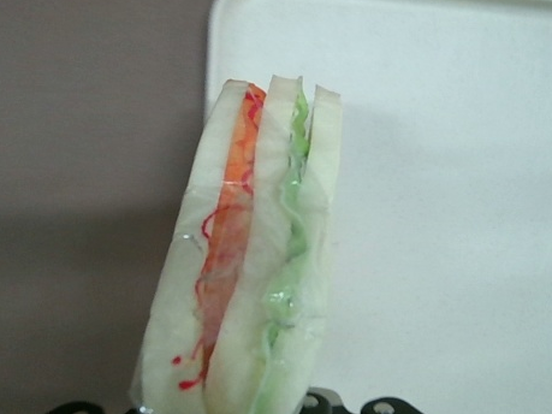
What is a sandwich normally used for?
Eating as food.
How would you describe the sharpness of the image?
The image is somewhat soft and grainy, with little fine detail.
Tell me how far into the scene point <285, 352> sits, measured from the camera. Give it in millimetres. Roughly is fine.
103mm.
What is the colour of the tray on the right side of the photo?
The tray is white.
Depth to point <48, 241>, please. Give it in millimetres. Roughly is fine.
245mm.
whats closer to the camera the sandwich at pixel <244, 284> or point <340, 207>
The sandwich at pixel <244, 284>.
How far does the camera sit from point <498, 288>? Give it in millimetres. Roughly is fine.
264mm.
